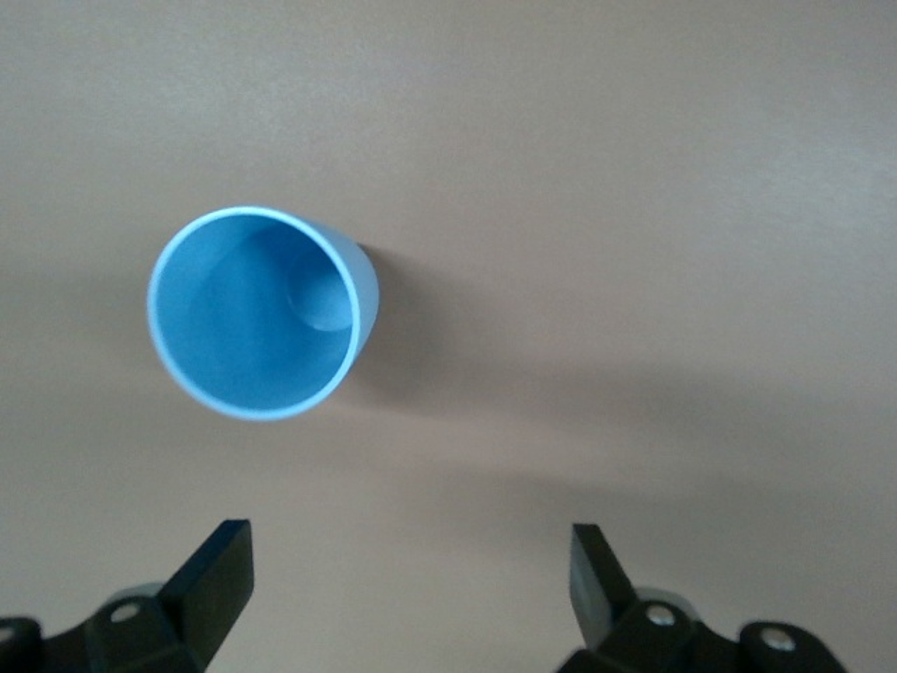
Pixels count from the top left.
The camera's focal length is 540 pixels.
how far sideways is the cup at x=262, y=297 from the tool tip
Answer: Roughly 8.6 cm left.
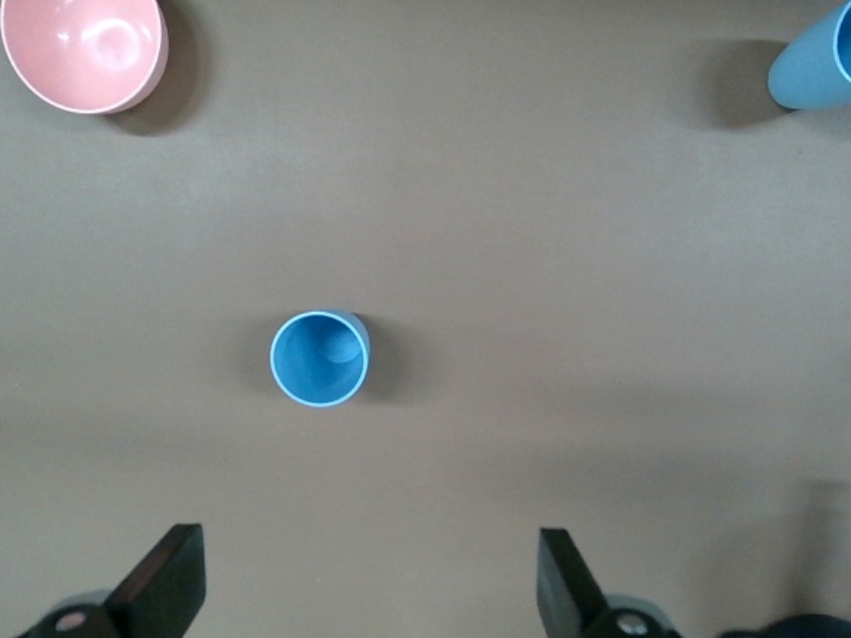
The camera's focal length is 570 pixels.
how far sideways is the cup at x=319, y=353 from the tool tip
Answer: Roughly 7.8 cm left.
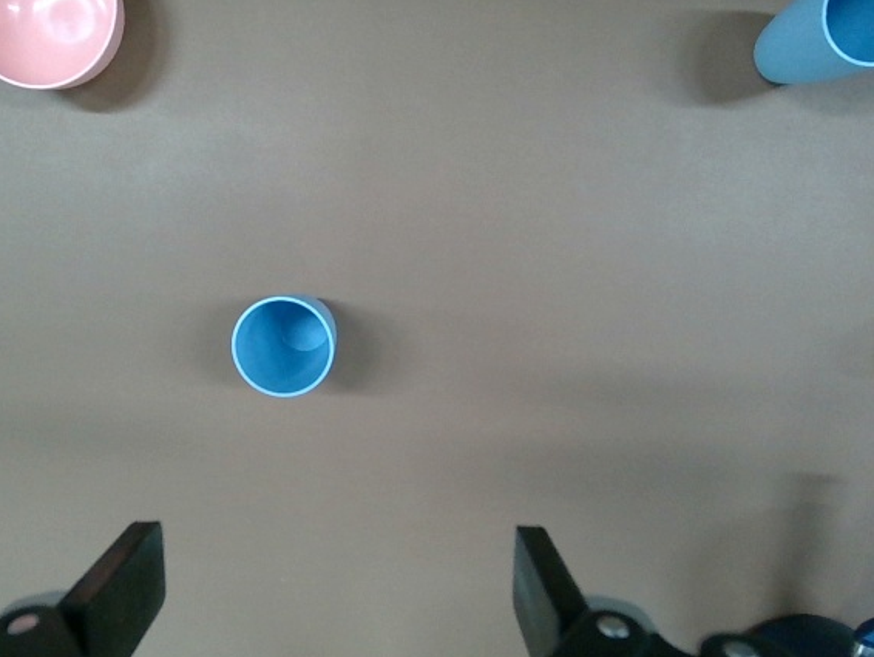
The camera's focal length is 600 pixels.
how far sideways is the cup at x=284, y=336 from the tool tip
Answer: Roughly 7.8 cm left.
